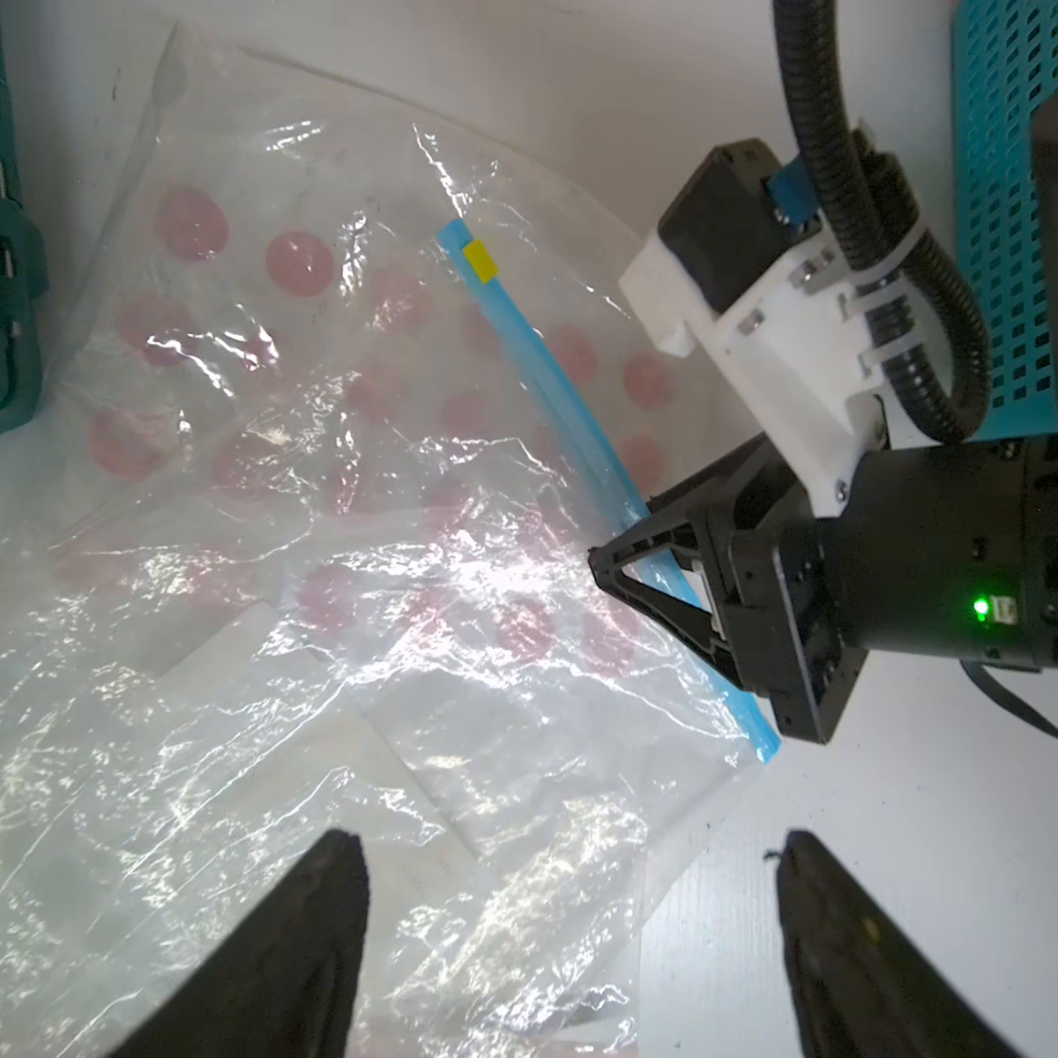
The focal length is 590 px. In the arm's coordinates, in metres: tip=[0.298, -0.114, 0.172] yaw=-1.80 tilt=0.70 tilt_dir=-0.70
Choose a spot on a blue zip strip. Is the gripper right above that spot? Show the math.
Blue zip strip: at (523, 336)
Going straight down, the gripper lands at: (434, 713)
Offset right in the image: about 0.032 m
Offset up in the image: about 0.151 m
Image right, in the arm's axes = (cos(yaw), sin(yaw)) = (cos(-1.80), sin(-1.80)) = (-0.227, -0.974)
Image up, in the arm's axes = (-sin(yaw), cos(yaw)) = (0.974, -0.227)
Move = offset right * image right + offset up * image up = 0.032 * (-0.227, -0.974) + 0.151 * (0.974, -0.227) = (0.140, -0.065) m
New position = tip + move = (0.298, -0.114) + (0.140, -0.065) = (0.438, -0.179) m
Length of the move = sqrt(0.140^2 + (-0.065)^2) = 0.154 m
Lined up (within 0.02 m)? 0.154 >= 0.02, so no
